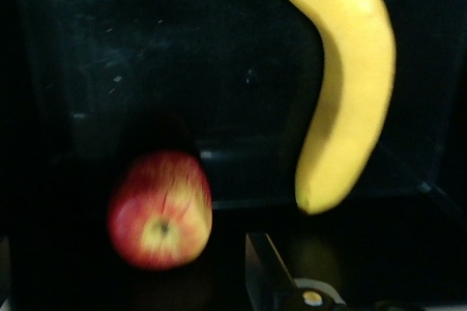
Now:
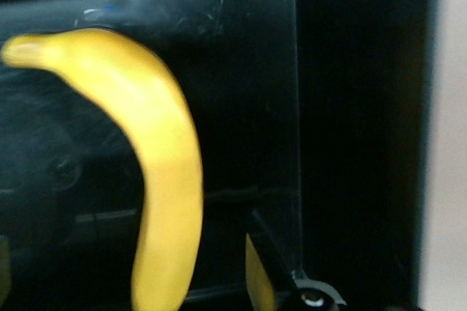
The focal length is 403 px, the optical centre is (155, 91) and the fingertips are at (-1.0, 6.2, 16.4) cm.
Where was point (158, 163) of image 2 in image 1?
[361, 69]
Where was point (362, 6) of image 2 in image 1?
out of view
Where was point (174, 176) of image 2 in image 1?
[372, 82]
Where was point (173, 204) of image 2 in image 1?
[364, 106]
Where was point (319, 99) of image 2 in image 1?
out of view
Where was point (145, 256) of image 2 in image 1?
[326, 150]
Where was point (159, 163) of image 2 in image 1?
[362, 69]
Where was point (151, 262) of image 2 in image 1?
[332, 155]
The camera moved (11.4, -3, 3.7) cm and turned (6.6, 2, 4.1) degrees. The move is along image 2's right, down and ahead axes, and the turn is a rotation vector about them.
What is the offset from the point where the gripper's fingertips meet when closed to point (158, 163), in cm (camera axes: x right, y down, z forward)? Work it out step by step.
Same point in image 1: (361, 69)
Lens distortion: small
Corrected for the turn = (361, 69) rotated by (-6.6, -2, -4.1) degrees = (343, 101)
Shift in x = 343 - 158 = 185 px
Pixels from centre = 343 - 155 = 188 px
Depth = (focal length * move right - pixels from centre * move ahead) / shift = (403 * 11.4 - 188 * 3.7) / 185 = (4594.2 - 695.6) / 185 = 3898.6 / 185 = 21.1 cm
Right of the camera = (x - centre x) * depth / focal length = (158 - 155) * 21.1 / 403 = 0.2 cm
Down from the camera = (y - centre y) * depth / focal length = (163 - 91) * 21.1 / 403 = 3.8 cm
From the fingertips = (right, down, depth) - fingertips = (0.2, 3.8, 21.1) - (-1.0, 6.2, 16.4) = (1.2, -2.4, 4.7) cm
If I closed now, would that point be between the fingertips? no
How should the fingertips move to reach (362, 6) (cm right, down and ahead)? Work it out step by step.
Same point in image 1: out of view, so can't triangulate
Estimated depth: about 17.8 cm
Right of the camera: about 9.3 cm
Down from the camera: about -3.8 cm
From the fingertips = (right, down, depth) - fingertips = (9.3, -3.8, 17.8) - (-1.0, 6.2, 16.4) = (10.3, -10.0, 1.4) cm
If I closed now, would that point be between the fingertips? no
